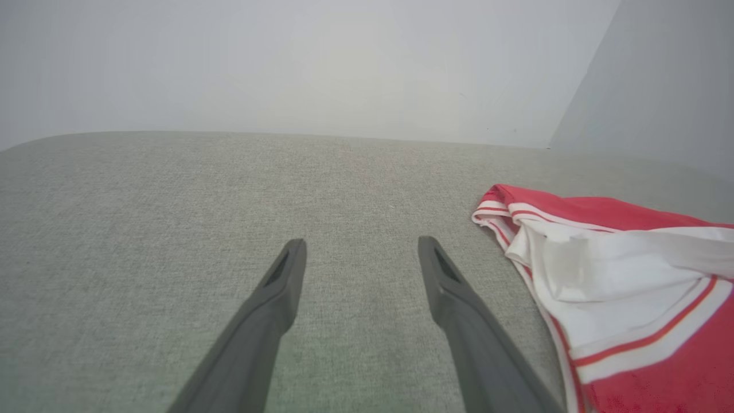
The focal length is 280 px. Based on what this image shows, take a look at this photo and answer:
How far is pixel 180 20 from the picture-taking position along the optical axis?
1.373ft

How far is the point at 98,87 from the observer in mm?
453

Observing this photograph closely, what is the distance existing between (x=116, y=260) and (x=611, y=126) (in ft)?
3.031

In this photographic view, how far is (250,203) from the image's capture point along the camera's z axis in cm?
22.4

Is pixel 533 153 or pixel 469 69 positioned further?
pixel 469 69

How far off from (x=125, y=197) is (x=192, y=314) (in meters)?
0.142

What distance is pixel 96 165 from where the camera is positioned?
0.259 m

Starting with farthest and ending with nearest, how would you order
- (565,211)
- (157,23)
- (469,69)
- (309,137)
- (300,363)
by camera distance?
(469,69)
(157,23)
(309,137)
(565,211)
(300,363)

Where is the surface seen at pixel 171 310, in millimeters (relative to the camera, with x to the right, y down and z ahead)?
(-108, 51, 151)

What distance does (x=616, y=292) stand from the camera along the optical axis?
164 millimetres

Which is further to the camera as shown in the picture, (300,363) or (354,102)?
(354,102)

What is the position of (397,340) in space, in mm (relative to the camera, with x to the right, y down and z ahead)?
(16, 66, 152)

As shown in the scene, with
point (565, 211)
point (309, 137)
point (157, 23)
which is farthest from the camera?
point (157, 23)

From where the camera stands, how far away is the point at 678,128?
2.244ft

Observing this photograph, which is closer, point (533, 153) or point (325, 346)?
point (325, 346)

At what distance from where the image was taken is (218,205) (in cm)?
21.9

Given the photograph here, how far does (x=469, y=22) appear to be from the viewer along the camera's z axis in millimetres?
477

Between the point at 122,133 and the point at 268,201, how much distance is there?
0.831ft

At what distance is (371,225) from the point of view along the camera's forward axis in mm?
215

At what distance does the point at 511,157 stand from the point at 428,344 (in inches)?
11.09

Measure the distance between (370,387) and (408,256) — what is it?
8.7 centimetres

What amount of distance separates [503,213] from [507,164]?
0.410 ft

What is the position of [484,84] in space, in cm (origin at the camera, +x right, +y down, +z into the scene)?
(23.0, -26.8, 54.9)
